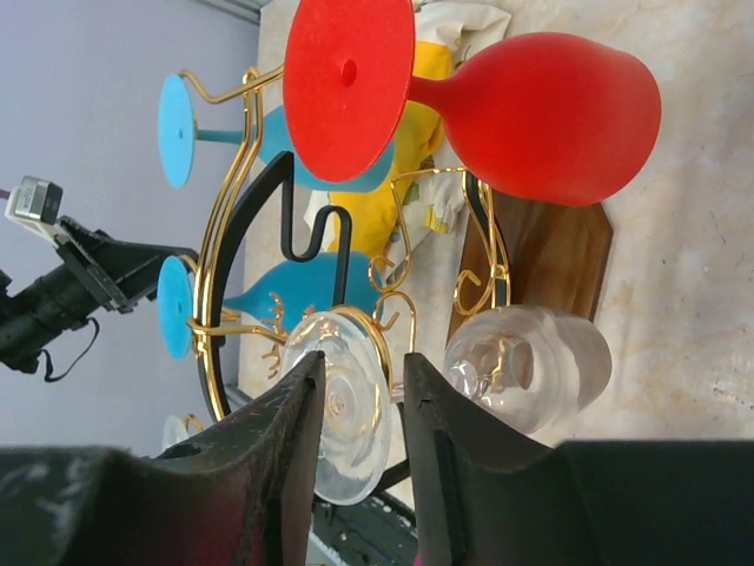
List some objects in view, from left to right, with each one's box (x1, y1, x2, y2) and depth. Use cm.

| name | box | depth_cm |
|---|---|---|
| yellow and white cloth | [304, 0, 510, 266] | 40.5 |
| clear wine glass | [443, 305, 611, 440] | 22.6 |
| brown wooden board | [459, 192, 613, 320] | 38.7 |

